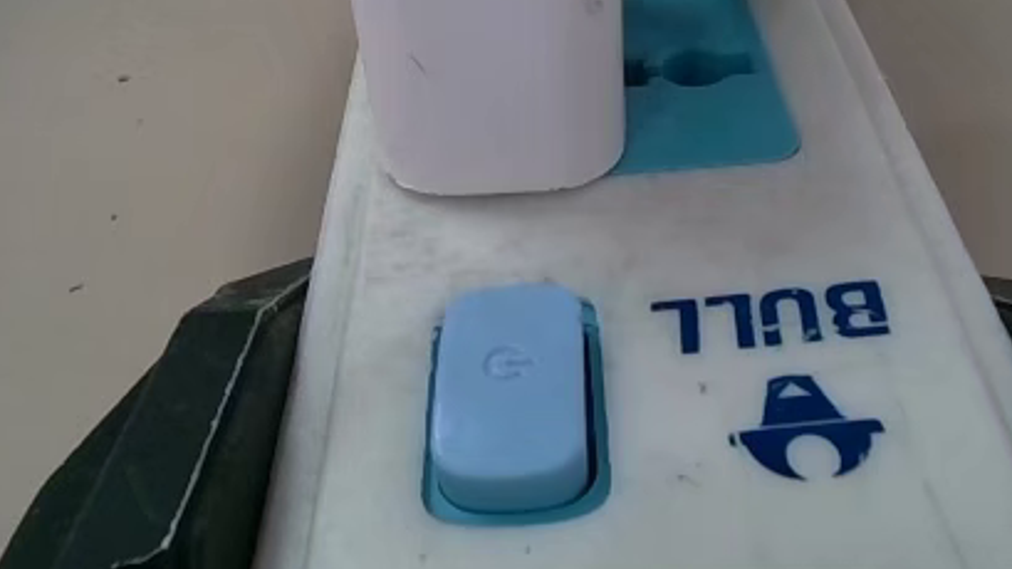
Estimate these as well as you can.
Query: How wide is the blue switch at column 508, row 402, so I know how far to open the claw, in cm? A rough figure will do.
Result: 1 cm.
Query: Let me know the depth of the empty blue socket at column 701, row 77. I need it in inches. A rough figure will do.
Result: 4 in.
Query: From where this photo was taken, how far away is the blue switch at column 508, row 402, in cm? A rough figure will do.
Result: 7 cm.
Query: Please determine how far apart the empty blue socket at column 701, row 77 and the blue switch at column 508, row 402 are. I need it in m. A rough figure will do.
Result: 0.05 m.
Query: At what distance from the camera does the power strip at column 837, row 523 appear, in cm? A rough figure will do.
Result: 6 cm.
